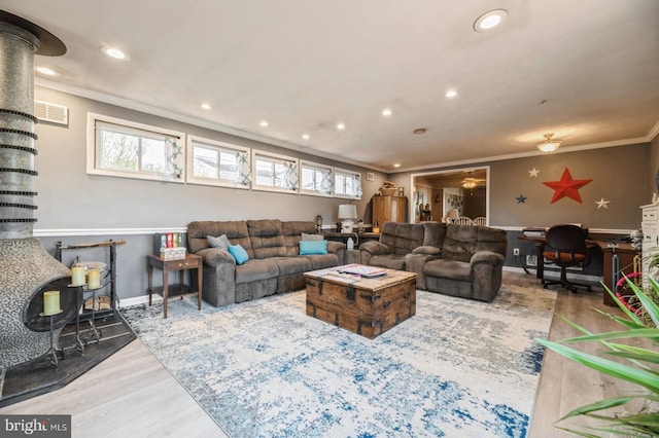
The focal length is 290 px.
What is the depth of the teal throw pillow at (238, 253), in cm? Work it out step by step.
Edges: (230, 244), (243, 264)
True size ≈ 31.2 cm
Apparent size = √((243 - 230)² + (264 - 244)²) = 24 px
Distance from the camera = focal length × true size / apparent size = 290 × 31.2 / 24 = 377.0 cm
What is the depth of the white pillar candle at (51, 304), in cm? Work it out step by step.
Edges: (52, 290), (52, 315)
True size ≈ 16.5 cm
Apparent size = 315 - 290 = 25 px
Distance from the camera = focal length × true size / apparent size = 290 × 16.5 / 25 = 191.4 cm
